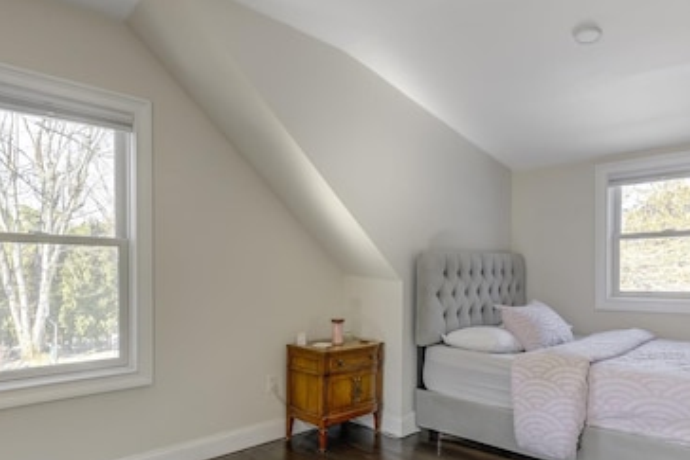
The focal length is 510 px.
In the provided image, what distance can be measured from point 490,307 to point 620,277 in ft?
3.44

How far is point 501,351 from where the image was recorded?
3.34 meters

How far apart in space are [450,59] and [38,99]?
2.23 m

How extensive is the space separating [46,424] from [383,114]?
2631 millimetres

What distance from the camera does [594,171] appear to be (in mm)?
4263

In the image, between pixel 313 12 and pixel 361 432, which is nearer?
pixel 313 12

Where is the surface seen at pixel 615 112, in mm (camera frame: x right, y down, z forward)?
(1739, -740, 3519)

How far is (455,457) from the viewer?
3130mm

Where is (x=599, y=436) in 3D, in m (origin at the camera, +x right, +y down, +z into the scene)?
(1.35, 1.11, 2.70)

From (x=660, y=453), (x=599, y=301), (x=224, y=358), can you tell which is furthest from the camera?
(x=599, y=301)

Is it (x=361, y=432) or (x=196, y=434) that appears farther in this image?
(x=361, y=432)

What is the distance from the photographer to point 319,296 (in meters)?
3.72

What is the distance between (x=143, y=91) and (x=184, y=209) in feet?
2.24

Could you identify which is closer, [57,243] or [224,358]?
[57,243]

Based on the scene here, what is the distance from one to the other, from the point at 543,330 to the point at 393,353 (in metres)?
1.01

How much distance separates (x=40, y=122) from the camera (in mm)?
2553

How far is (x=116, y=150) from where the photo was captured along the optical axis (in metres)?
2.82

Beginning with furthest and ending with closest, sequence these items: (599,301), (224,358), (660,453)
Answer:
(599,301)
(224,358)
(660,453)

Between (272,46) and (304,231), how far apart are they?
1319 millimetres

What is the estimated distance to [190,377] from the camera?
2.94 m

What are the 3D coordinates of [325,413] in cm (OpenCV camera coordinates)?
(-14, 119, 316)

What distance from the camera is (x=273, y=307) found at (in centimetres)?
342

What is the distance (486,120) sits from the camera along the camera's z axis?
3.82 m
